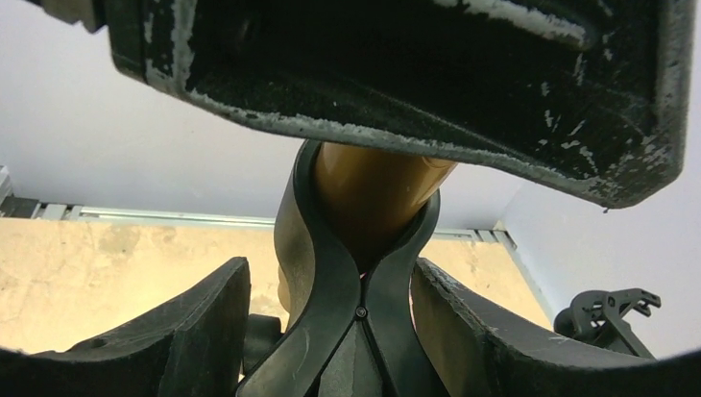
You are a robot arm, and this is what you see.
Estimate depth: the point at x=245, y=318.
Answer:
The point at x=245, y=318 sits 11.6 centimetres from the camera.
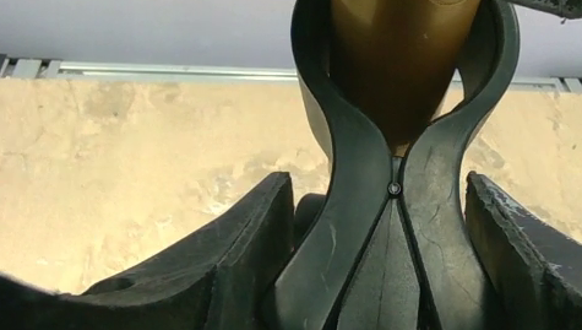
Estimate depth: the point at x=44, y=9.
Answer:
The point at x=44, y=9 sits 57.7 centimetres from the camera.
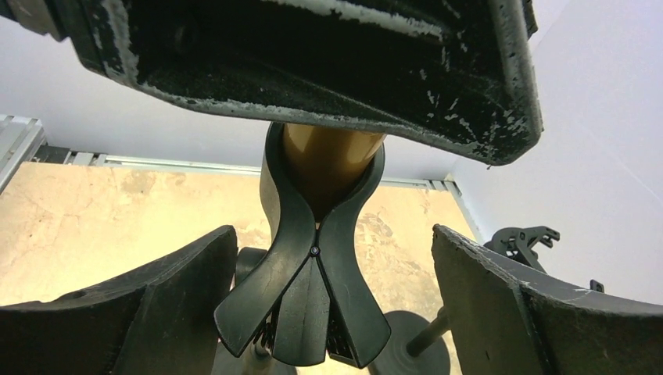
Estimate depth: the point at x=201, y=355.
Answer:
The point at x=201, y=355 sits 11.2 centimetres from the camera.
